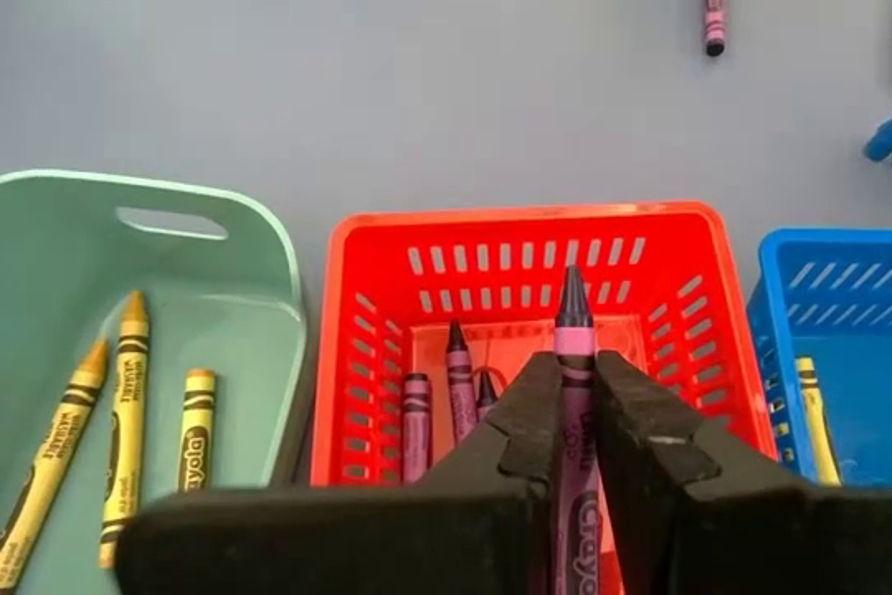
Prompt: in the frame, does the purple crayon at (x=572, y=354) sit left or right of the red tray at (x=370, y=248)?
Response: right

Prompt: Compared to the red tray at (x=370, y=248), which way vertically is the purple crayon at (x=572, y=354) in the image, down or up?
Response: down

Prompt: How does the purple crayon at (x=572, y=354) compare with the red tray at (x=370, y=248) in distance from the camera? Answer farther or closer.
Response: closer

